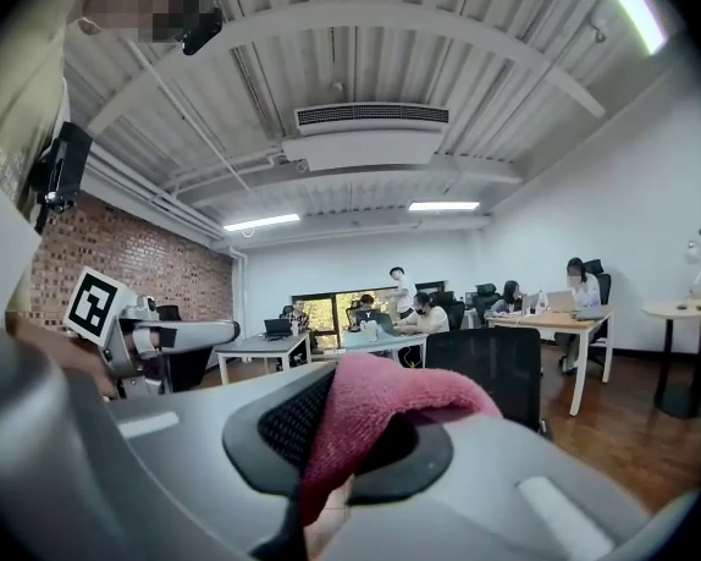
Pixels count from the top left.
Operator: Say whether the surface at 204,177 is located less than 2.6 m from the camera that shot this.
Robot: Yes.
Operator: Would the surface at 221,269 be more than 1.8 m from the camera in this shot?
Robot: Yes.
Operator: Distance between the surface at 204,177 and the surface at 221,269 please
No need to be exact.
Robot: About 1.9 m.
Operator: From this vantage point, how far off is the surface at 413,230? No need to be exact.
Robot: About 3.3 m.
Operator: Which of the surface at 479,171 and the surface at 446,268 is at the greater distance from the camera?
Robot: The surface at 446,268.
